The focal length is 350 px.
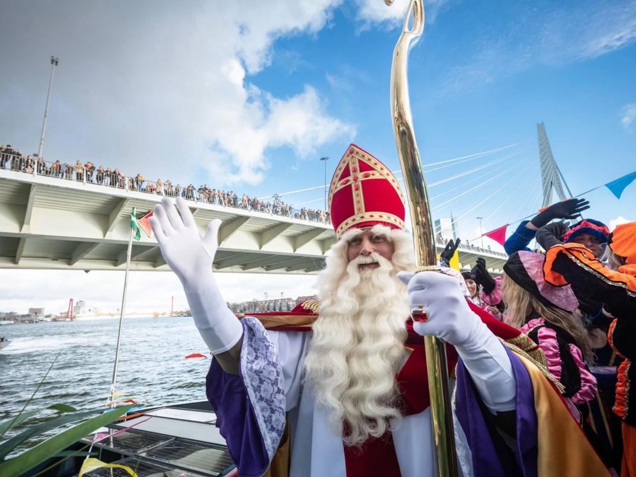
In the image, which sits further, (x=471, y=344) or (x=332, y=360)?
(x=332, y=360)

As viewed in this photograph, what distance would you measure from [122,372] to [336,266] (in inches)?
746

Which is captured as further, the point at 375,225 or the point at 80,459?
the point at 80,459

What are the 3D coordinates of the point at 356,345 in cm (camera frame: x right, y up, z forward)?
(20, -54, 178)

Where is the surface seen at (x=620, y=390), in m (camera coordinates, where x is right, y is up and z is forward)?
(1.89, -0.95, 2.20)

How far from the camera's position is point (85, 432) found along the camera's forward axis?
2.35 ft

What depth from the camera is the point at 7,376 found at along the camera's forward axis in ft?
51.1

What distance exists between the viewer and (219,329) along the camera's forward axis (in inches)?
57.2

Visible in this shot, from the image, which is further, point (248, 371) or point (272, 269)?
point (272, 269)

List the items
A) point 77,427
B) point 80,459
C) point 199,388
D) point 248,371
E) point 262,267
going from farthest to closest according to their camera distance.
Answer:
point 262,267 > point 199,388 > point 80,459 > point 248,371 > point 77,427

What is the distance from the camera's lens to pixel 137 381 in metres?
14.6

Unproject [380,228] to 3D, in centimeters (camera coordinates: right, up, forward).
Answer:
(37, 6, 208)

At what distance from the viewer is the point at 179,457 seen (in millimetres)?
2873

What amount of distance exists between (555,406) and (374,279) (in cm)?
97

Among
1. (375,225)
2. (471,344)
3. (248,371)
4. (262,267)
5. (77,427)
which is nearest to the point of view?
(77,427)

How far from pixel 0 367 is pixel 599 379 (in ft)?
80.3

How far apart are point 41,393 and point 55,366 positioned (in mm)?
7805

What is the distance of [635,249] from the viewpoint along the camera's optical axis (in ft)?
7.53

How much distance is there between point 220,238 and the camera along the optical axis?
1404cm

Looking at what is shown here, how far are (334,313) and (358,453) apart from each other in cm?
65

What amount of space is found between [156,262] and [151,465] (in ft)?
47.8

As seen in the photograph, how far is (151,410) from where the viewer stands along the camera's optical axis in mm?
4420

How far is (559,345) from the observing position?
2.13m
